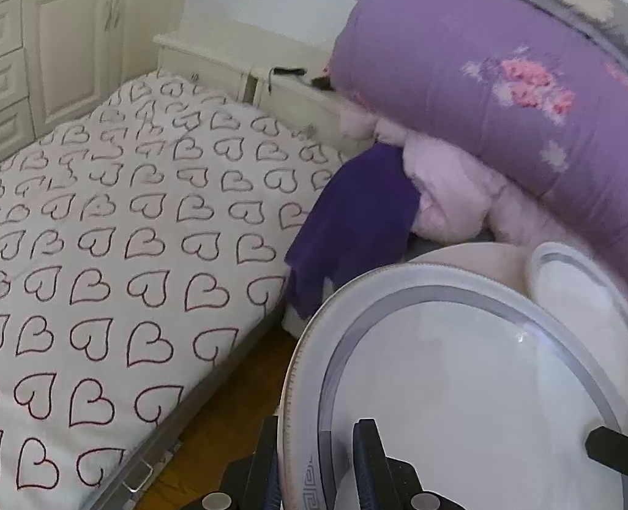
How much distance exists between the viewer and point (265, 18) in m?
1.459

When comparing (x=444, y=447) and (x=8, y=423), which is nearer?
(x=444, y=447)

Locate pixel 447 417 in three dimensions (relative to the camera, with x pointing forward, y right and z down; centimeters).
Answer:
(14.8, 5.6, 6.5)

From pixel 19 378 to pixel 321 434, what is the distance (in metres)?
0.705

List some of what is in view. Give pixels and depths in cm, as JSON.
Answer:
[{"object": "nightstand", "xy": [218, 58], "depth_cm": 120.9}, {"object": "bed", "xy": [41, 285], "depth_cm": 68.8}]

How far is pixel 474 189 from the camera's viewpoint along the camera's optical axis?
2.213 feet

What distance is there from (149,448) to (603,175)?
2.938 ft

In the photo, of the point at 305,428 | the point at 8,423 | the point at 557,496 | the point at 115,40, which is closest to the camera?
the point at 305,428

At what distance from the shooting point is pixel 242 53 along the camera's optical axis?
4.193ft

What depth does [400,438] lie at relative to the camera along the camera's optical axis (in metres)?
0.136

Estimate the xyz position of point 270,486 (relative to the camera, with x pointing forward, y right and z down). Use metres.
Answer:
(0.083, -0.011, 0.055)

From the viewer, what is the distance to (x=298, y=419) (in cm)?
11.1

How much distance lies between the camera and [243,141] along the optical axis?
3.742ft

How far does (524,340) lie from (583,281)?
0.287 m

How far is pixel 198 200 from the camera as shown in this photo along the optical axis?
3.116ft

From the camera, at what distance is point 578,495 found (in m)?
0.137

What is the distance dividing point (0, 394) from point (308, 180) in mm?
900

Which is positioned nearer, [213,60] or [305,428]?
[305,428]
